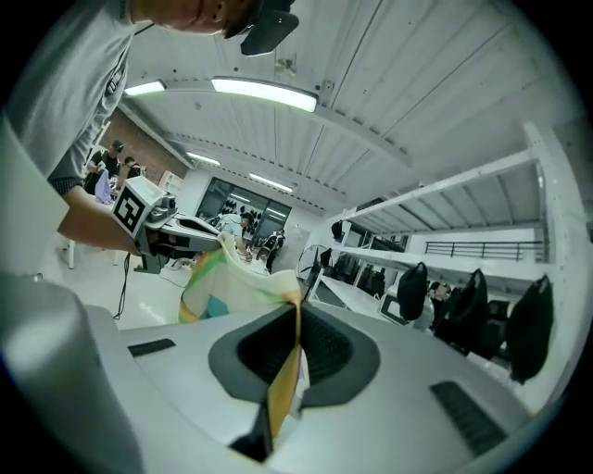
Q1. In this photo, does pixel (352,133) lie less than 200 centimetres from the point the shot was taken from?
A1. Yes.

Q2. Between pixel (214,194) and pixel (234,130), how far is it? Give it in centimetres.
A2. 303.3

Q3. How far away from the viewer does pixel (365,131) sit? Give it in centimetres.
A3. 135.6

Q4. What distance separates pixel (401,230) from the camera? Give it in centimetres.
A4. 139.5

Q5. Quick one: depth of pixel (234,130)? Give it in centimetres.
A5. 223.1

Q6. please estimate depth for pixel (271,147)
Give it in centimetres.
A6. 253.1

